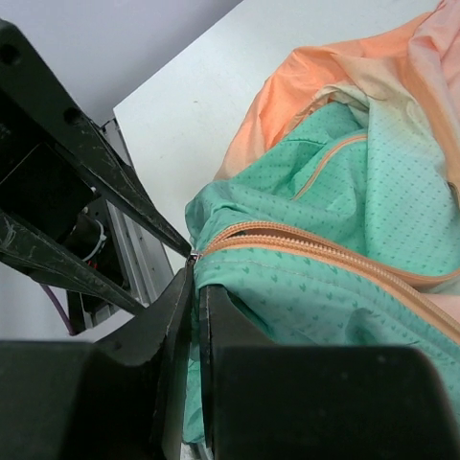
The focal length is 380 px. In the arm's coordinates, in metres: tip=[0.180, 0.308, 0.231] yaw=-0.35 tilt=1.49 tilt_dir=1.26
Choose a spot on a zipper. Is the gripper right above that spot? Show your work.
Zipper: at (266, 235)
Going straight down, the gripper lands at: (325, 381)
Offset right in the image ~ 0.025 m, after correcting for the viewing angle (in raw pixels, the point is left of the landing spot)
Offset up in the image ~ 0.020 m
Image right, in the arm's axes = (cos(yaw), sin(yaw)) = (cos(-0.35), sin(-0.35)) = (0.939, -0.343)
Image up, in the arm's axes = (-sin(yaw), cos(yaw)) = (0.343, 0.939)
Move = offset right * image right + offset up * image up = 0.025 * (0.939, -0.343) + 0.020 * (0.343, 0.939) = (0.030, 0.010) m
Target = tip + move = (0.180, 0.308) + (0.030, 0.010) = (0.210, 0.318) m
Length of the move = sqrt(0.030**2 + 0.010**2) = 0.032 m
Lined up (within 0.02 m)? 0.032 >= 0.02, so no
